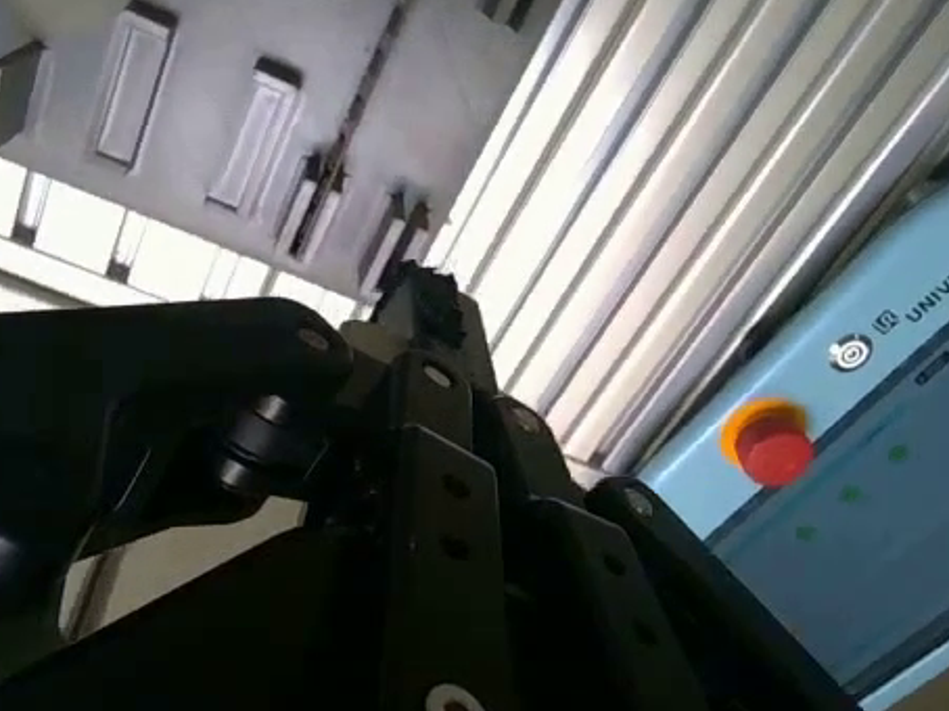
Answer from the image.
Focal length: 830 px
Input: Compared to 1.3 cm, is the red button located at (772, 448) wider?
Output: yes
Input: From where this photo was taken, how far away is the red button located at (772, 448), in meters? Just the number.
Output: 0.338
